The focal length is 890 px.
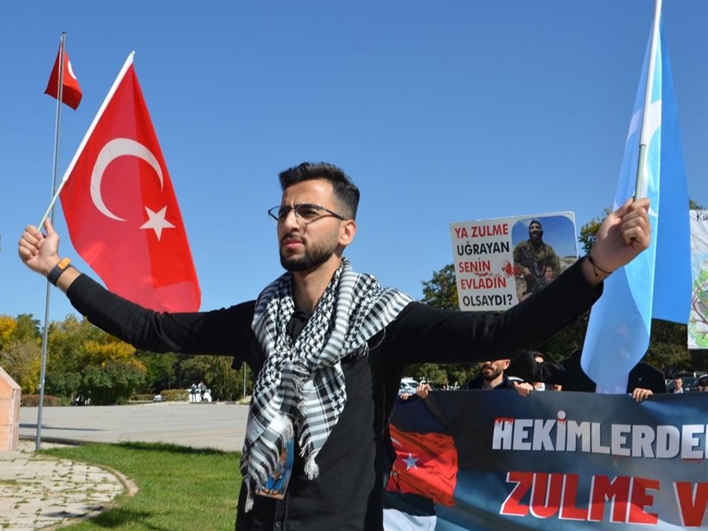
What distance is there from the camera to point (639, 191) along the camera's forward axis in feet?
8.02

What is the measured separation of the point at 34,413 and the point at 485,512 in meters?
29.5

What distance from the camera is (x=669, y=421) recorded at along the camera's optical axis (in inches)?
268

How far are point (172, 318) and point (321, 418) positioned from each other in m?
0.73

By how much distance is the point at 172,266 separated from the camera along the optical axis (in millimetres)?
7605

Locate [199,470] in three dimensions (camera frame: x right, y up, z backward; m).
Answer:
(-2.33, -3.10, -13.36)

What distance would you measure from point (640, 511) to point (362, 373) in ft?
15.5

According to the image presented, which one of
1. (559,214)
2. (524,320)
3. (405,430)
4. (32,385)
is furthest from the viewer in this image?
(32,385)

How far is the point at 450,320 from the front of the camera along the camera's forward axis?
2477 millimetres

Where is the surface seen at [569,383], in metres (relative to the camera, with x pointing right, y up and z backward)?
(1.98, -1.08, -8.32)

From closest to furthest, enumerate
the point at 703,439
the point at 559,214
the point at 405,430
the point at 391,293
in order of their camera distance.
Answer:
1. the point at 391,293
2. the point at 703,439
3. the point at 405,430
4. the point at 559,214

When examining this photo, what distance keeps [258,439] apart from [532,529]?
494 centimetres

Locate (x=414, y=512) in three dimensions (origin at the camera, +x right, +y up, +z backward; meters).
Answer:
(0.50, -2.06, -7.45)

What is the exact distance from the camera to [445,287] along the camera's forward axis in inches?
1951

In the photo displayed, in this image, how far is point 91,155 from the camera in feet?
23.0

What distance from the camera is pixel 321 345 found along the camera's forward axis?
2516 mm

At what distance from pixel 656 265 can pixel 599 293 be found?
455 centimetres

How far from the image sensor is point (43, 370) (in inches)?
707

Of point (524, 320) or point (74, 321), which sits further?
point (74, 321)

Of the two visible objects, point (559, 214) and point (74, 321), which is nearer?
point (559, 214)

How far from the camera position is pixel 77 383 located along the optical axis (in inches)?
2036

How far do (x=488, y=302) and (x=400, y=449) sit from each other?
2.69m

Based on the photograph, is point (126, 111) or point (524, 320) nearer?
point (524, 320)
